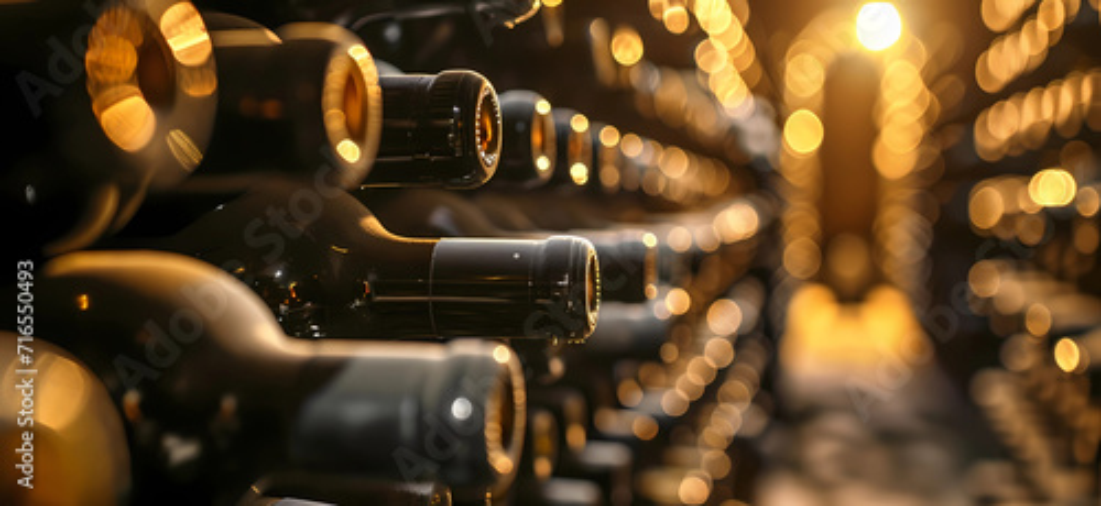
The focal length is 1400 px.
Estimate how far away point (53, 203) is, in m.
0.255
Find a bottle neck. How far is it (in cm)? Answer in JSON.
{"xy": [291, 104], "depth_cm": 29.4}
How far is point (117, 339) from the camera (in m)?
0.281
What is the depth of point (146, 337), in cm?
28.6
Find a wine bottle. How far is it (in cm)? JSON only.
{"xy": [269, 383], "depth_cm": 29.7}
